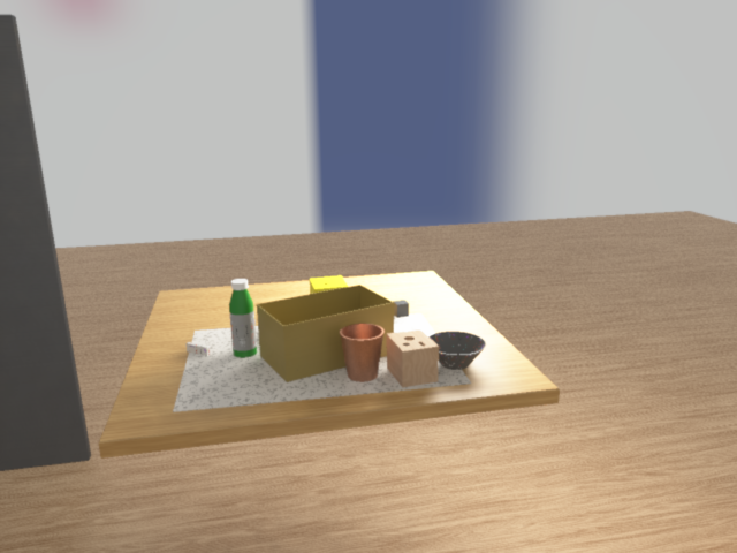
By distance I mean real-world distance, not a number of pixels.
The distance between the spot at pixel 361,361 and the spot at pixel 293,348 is 12.0 cm.
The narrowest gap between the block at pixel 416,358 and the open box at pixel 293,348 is 4.2 cm.
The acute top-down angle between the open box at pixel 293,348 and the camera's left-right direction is 30°.
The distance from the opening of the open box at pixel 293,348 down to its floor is 10.5 cm.
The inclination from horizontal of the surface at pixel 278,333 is 90°.
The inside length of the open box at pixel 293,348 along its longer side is 22.2 cm.
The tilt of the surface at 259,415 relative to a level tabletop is 0°.
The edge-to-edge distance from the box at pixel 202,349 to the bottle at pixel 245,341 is 4.4 cm.
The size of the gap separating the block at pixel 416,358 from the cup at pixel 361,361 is 1.4 cm.
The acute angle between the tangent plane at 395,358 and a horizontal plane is 90°.
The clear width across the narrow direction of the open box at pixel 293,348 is 12.8 cm.
